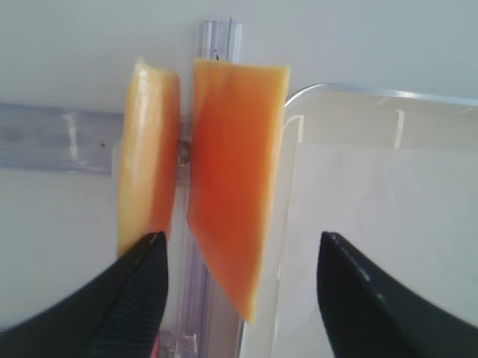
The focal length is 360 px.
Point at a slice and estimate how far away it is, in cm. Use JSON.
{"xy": [240, 100], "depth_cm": 12.8}
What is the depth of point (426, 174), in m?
0.216
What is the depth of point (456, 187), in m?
0.220
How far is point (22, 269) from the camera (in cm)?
21.6
